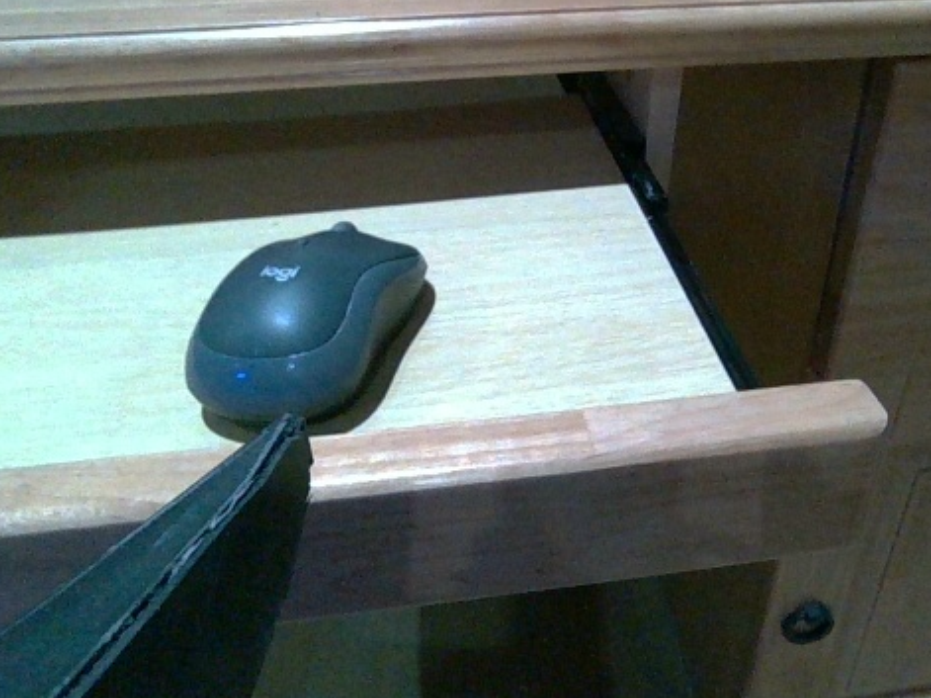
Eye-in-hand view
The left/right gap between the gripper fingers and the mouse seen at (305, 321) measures 7.9 cm to the left.
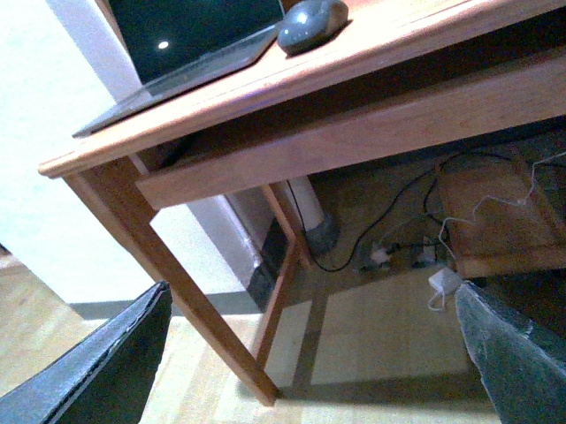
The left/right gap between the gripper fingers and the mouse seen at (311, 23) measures 1.7 cm to the right.
